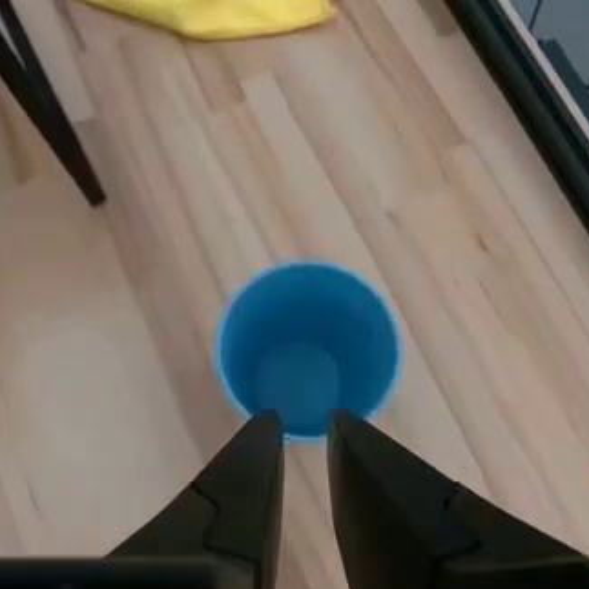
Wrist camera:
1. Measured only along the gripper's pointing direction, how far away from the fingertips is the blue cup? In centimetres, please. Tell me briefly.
23.4 cm or so.
